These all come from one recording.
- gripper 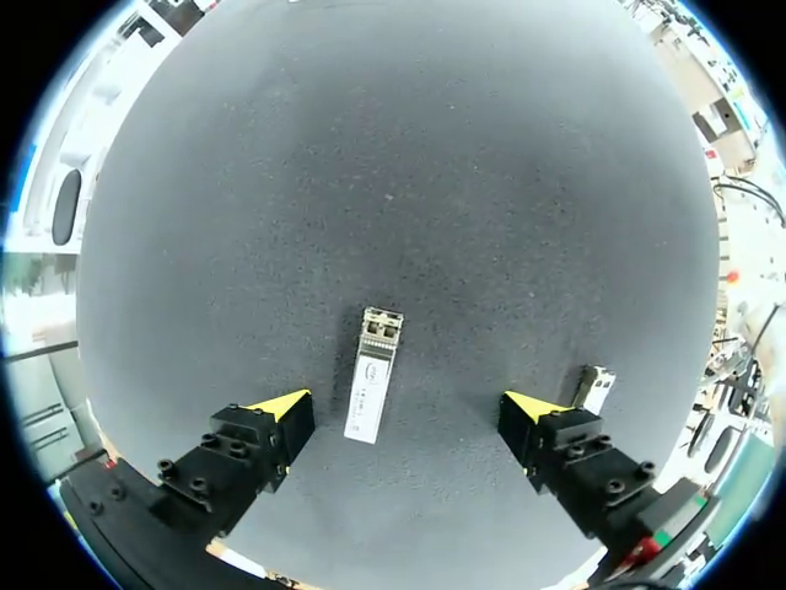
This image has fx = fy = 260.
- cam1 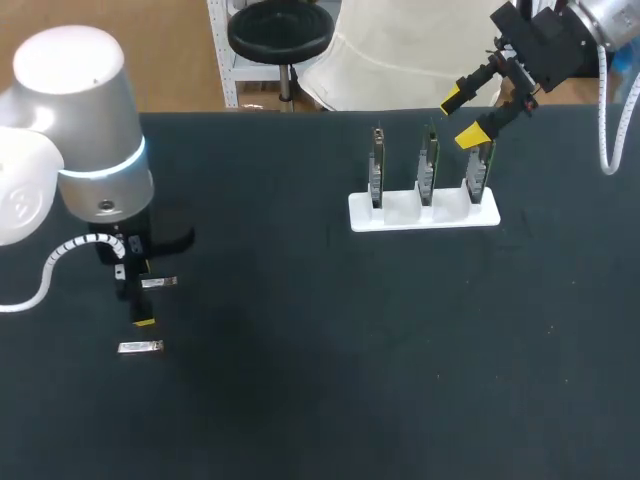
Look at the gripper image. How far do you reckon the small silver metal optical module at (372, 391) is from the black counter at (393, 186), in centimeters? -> 8.1 cm
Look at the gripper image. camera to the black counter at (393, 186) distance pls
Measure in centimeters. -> 9.9 cm
